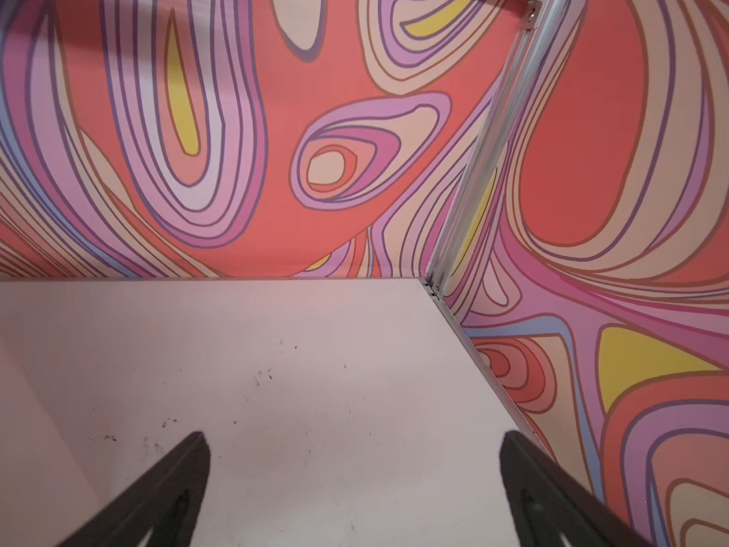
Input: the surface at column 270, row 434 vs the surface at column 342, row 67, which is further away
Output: The surface at column 342, row 67.
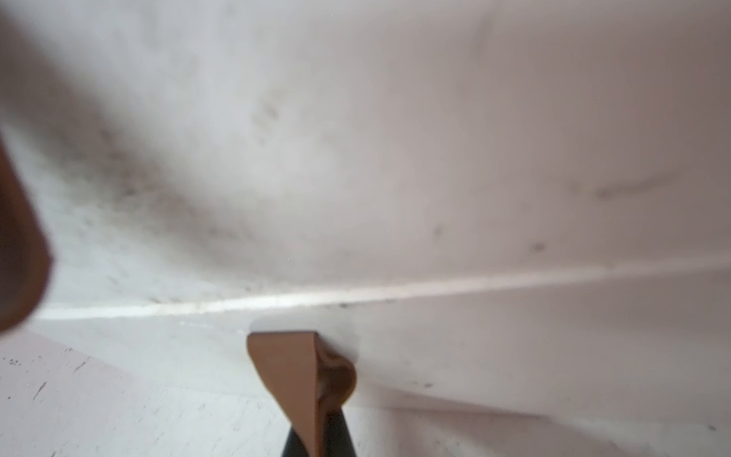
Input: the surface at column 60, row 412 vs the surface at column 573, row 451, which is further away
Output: The surface at column 60, row 412.
